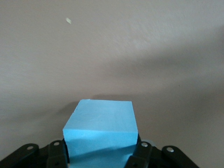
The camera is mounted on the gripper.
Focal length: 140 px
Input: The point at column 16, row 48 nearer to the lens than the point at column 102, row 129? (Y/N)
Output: N
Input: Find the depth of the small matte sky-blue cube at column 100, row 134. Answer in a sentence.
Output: Relative to the camera, the small matte sky-blue cube at column 100, row 134 sits at a depth of 10.7cm.
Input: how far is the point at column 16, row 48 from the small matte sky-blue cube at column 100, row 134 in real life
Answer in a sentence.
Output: The direct distance between the small matte sky-blue cube at column 100, row 134 and the point at column 16, row 48 works out to 15.0cm.
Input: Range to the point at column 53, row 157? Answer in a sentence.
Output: Measured from the camera, the point at column 53, row 157 is 8.9cm away.
